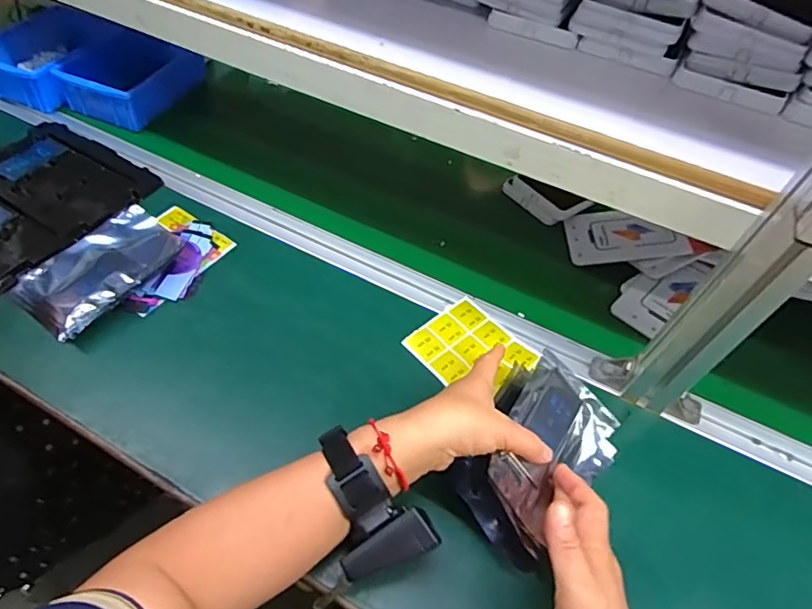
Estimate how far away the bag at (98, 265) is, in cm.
56.7
